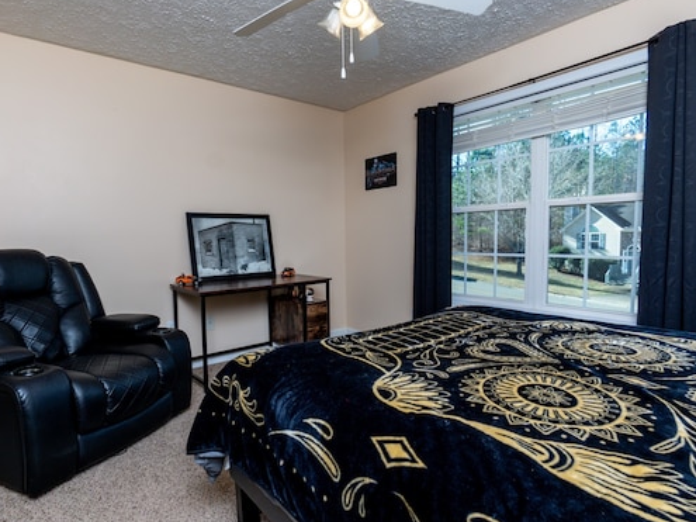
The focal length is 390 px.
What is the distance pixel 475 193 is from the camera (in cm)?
330

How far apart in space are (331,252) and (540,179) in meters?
2.20

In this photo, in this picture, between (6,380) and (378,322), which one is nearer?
(6,380)

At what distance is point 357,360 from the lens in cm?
137

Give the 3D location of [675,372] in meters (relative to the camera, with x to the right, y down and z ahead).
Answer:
(1.06, 0.36, 1.32)

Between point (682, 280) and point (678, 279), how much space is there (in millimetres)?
19

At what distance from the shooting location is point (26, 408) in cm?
162

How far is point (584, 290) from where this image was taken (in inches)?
107

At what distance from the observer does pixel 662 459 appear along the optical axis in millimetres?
812

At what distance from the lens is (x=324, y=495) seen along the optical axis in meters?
1.01

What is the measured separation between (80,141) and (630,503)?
3.46 m

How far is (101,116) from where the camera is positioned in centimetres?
286

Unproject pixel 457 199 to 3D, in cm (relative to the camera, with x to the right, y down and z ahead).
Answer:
(95, -54, 343)

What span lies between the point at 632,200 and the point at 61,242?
3.81m

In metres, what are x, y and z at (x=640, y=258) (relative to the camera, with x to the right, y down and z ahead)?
(1.67, -0.02, 2.29)

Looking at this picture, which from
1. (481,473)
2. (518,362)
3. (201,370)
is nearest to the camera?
(481,473)

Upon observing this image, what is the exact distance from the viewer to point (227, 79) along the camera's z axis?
131 inches

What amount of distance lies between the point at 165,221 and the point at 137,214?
217 millimetres

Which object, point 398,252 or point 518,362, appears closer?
point 518,362

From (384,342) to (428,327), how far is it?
347mm

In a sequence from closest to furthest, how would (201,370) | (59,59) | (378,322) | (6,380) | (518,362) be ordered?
(518,362), (6,380), (59,59), (201,370), (378,322)

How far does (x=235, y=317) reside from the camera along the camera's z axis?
3.63 m
